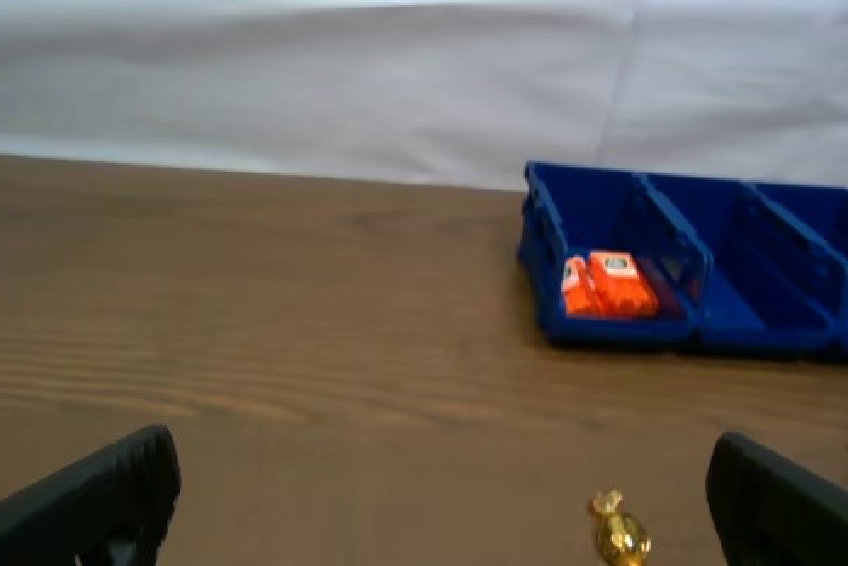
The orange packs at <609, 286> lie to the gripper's right.
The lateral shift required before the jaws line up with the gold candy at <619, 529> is 3.2 inches right.
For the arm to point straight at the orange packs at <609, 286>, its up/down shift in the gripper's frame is 4.7 inches down.
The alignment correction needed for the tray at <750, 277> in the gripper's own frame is 9.6 inches right and 5.6 inches down.
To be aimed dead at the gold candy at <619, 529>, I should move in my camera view down.
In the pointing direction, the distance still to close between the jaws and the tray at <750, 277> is 13.7 inches.
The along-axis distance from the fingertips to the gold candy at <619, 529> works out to 4.3 inches.
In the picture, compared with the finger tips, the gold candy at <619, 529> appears lower.
